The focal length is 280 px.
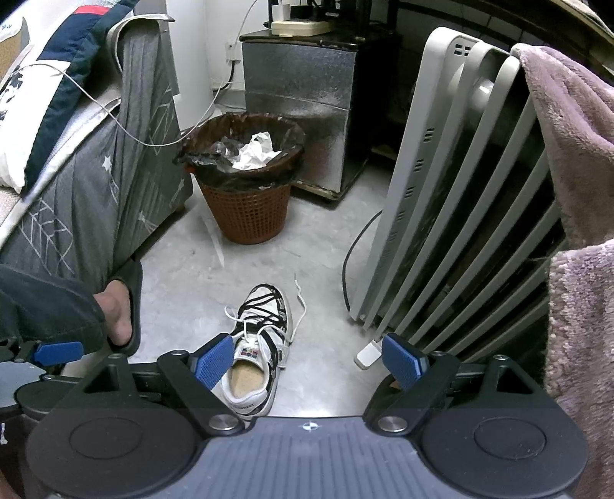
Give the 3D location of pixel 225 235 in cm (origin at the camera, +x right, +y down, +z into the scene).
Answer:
(-22.1, -10.1, 75.2)

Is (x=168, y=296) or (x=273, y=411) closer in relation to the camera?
(x=273, y=411)

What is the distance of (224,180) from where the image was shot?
0.487 metres

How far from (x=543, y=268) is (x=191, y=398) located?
30.5cm

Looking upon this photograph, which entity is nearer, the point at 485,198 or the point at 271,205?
the point at 485,198

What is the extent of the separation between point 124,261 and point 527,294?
31.41 inches

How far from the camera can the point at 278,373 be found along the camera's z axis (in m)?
0.534

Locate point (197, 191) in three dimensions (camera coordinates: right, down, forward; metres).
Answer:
(-0.356, -0.265, 0.857)

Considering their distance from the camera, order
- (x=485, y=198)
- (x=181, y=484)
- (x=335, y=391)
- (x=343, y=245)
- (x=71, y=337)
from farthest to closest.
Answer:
(x=343, y=245) > (x=335, y=391) > (x=71, y=337) > (x=485, y=198) > (x=181, y=484)

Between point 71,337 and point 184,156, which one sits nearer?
point 71,337

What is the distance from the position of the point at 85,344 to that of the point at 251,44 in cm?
71.3

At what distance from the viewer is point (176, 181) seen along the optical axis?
67.6cm

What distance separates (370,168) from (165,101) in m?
0.705

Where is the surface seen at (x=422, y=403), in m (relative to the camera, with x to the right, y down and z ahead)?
(0.028, 0.032, 0.061)

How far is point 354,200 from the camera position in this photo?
0.851 m

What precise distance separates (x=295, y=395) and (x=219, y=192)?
17.44 inches

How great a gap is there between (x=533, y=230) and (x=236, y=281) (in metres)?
0.611

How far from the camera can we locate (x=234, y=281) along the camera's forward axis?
676 millimetres

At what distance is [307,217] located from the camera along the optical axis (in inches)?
31.51

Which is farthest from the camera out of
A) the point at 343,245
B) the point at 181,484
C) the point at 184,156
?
the point at 343,245

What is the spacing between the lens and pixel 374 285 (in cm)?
47.5

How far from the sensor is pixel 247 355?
1.560ft

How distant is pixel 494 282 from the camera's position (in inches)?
10.47
